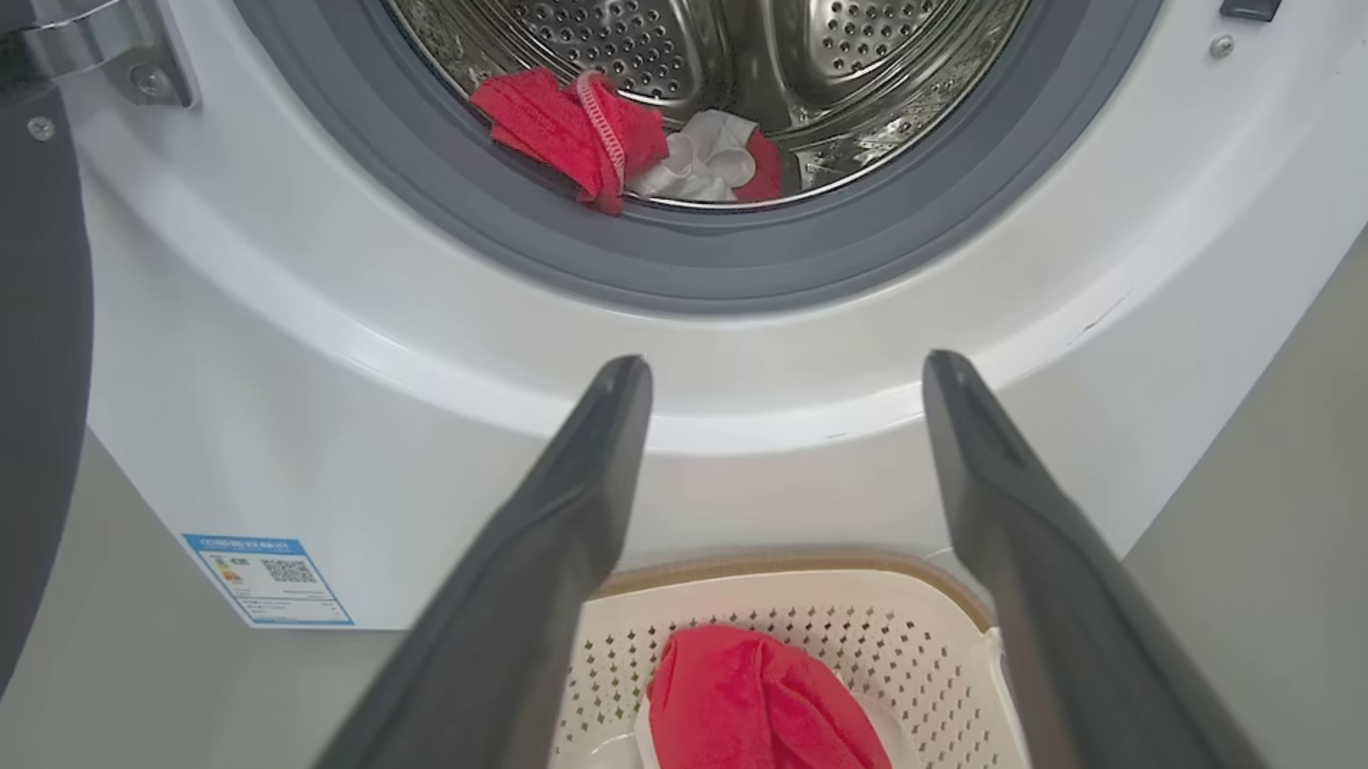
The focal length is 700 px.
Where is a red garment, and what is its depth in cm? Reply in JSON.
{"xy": [762, 730], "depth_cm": 40.3}
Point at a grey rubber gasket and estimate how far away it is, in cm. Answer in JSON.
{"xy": [660, 259], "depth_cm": 33.0}
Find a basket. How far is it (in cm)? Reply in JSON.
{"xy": [883, 623], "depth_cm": 46.3}
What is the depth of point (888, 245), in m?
0.325
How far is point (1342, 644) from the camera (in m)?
0.578
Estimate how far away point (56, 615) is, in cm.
48.8
